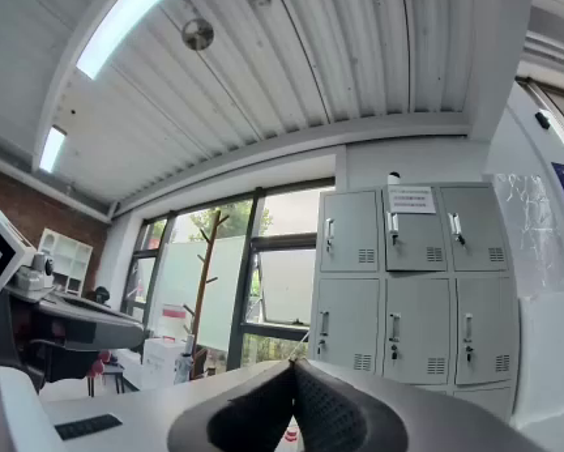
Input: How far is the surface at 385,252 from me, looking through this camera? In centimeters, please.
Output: roughly 79.5 cm
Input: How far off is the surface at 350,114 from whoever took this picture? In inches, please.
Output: roughly 68.2 in
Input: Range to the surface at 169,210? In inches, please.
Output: roughly 126.9 in
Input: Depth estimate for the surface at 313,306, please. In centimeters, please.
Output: roughly 82.2 cm
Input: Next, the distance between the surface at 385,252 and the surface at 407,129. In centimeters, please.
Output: roughly 136.6 cm
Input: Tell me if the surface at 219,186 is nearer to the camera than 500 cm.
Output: yep
